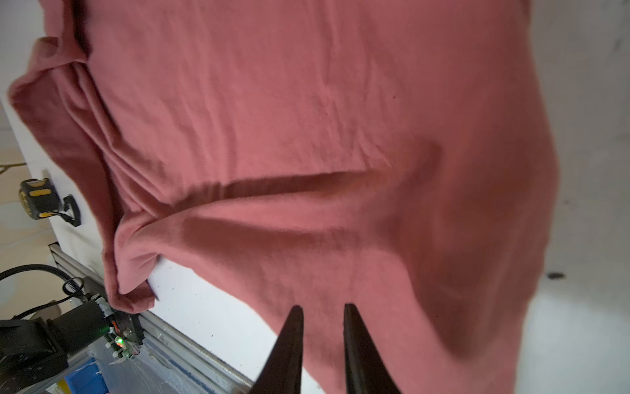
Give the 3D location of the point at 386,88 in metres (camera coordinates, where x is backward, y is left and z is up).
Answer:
(-0.096, -0.028, 0.043)

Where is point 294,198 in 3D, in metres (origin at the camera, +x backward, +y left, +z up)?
(-0.119, 0.015, -0.003)

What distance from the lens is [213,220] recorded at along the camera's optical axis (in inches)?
5.81

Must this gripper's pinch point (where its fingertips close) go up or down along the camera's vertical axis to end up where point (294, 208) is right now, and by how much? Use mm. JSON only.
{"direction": "up", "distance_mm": 42}

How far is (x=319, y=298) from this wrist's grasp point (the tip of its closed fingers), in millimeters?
38

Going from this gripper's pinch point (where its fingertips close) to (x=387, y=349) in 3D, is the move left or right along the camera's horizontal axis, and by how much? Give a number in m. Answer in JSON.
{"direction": "right", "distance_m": 0.037}

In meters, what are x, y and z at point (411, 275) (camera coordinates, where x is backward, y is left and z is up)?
(-0.105, -0.042, -0.037)

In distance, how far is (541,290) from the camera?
94 millimetres

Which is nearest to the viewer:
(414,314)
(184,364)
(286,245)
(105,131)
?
(414,314)

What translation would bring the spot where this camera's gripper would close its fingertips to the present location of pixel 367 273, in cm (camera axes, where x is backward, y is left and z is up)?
(-2.5, -2.6, 1.0)

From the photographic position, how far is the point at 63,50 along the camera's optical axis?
0.191m

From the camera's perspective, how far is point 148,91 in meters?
0.175

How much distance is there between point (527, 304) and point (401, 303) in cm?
5.3

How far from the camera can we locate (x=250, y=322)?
0.207 metres

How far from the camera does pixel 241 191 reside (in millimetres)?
156

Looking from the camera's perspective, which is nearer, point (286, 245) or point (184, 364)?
point (286, 245)

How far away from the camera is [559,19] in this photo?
0.230 feet

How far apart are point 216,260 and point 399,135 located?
0.123 metres

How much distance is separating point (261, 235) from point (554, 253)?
0.459 feet

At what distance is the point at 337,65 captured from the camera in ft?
0.338

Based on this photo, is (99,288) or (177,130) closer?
(177,130)

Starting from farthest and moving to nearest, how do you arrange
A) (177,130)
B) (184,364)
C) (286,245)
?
(184,364)
(177,130)
(286,245)

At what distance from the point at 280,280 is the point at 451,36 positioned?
0.138 metres

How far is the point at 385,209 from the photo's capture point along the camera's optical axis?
107mm

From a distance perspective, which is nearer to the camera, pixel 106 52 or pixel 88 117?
pixel 106 52

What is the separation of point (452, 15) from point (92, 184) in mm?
344

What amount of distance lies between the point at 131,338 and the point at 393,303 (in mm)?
469
